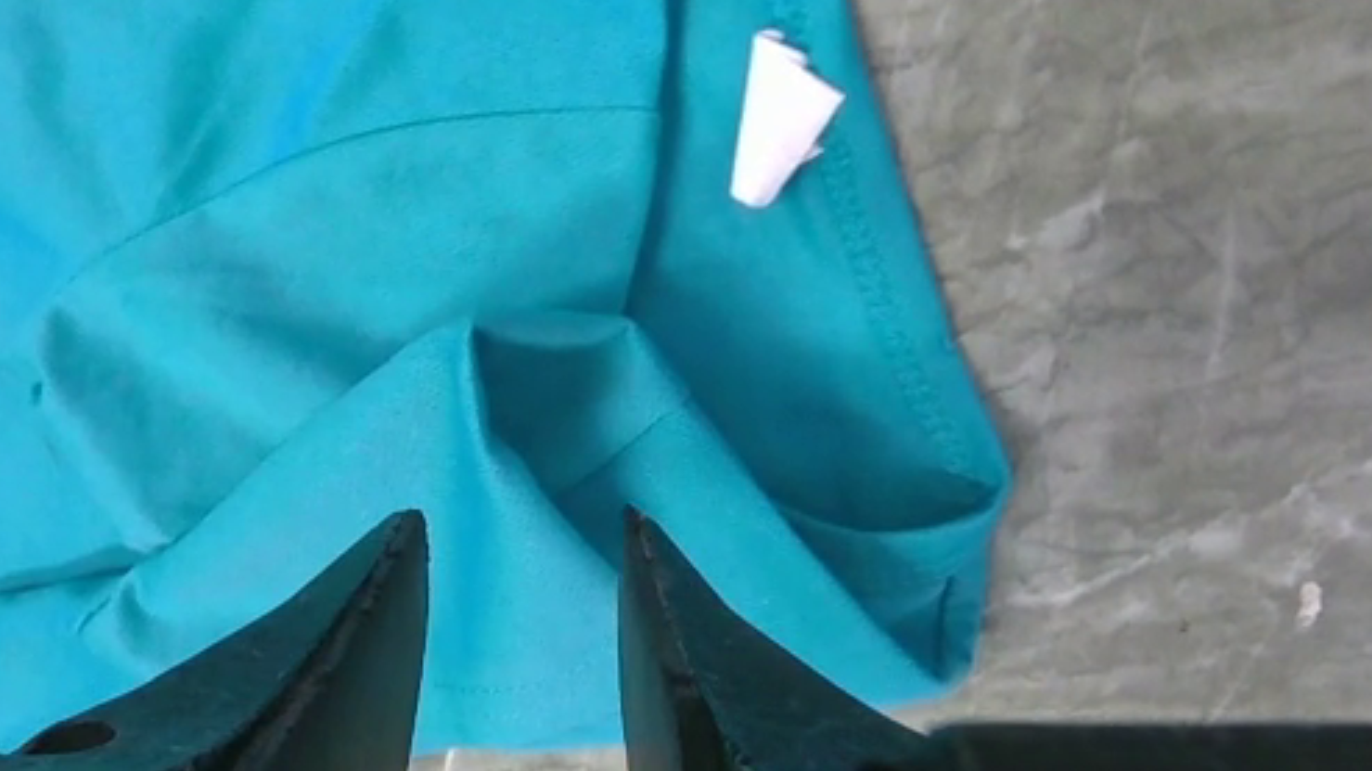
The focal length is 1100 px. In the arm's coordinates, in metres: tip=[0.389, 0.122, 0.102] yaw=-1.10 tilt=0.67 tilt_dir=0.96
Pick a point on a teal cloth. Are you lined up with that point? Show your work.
Teal cloth: pixel (221, 187)
Spot straight below the gripper: (633, 424)
Gap right in the picture ≈ -0.102 m
Gap up in the picture ≈ 0.036 m
Picture right, in the arm's axes = (cos(yaw), sin(yaw)) = (cos(-1.10), sin(-1.10)) = (0.454, -0.891)
Picture up, in the arm's axes = (-sin(yaw), cos(yaw)) = (0.891, 0.454)
Move = gap right * picture right + gap up * picture up = -0.102 * (0.454, -0.891) + 0.036 * (0.891, 0.454) = (-0.014, 0.107) m
Target = tip + move = (0.389, 0.122) + (-0.014, 0.107) = (0.375, 0.229) m
Distance to move = sqrt((-0.014)^2 + 0.107^2) = 0.108 m
Lined up (within 0.02 m)? 0.108 >= 0.02, so no
